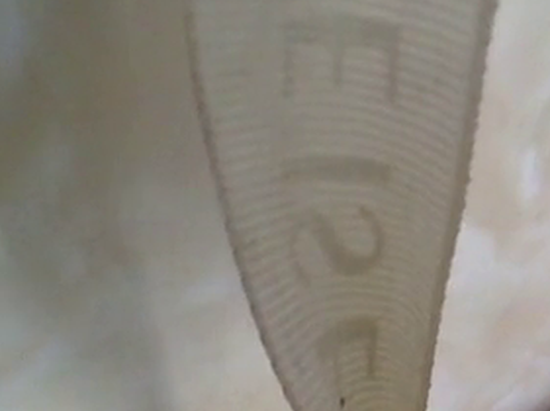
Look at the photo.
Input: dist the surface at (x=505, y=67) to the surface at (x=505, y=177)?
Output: Approx. 2.4 centimetres.
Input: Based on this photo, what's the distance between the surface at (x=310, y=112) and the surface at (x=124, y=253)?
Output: Approx. 4.0 centimetres.
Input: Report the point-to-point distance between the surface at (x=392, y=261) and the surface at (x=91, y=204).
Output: Approx. 3.8 centimetres.
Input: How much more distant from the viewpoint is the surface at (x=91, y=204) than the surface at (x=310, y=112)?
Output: Approx. 2.5 centimetres.
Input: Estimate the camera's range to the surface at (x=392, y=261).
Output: Approx. 6.5 centimetres.
